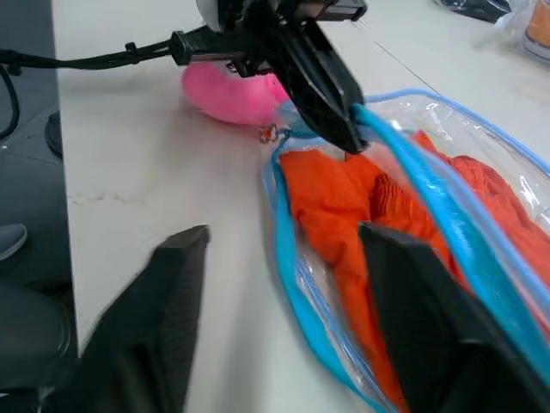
[INFO] depth to pixel [388, 203]: 22 centimetres
[INFO] deeper object, pixel [173, 108] vs pixel [131, 206]: Pixel [173, 108]
[INFO] pixel [355, 287] camera range: 19 centimetres
[INFO] dist pixel [71, 156] to pixel [256, 370]: 19 centimetres
